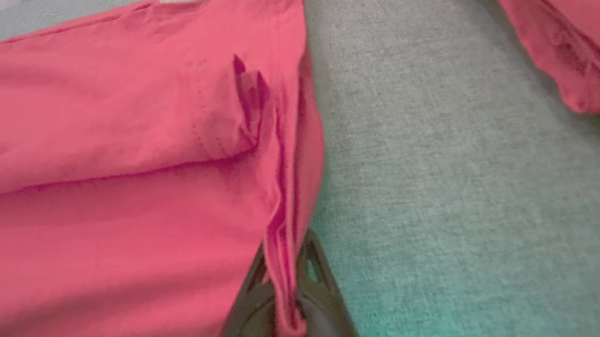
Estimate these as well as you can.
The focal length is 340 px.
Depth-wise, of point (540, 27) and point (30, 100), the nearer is point (540, 27).
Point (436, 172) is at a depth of 12.2 cm.
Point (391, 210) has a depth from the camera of 11.6 cm.
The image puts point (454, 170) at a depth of 12.2 cm.
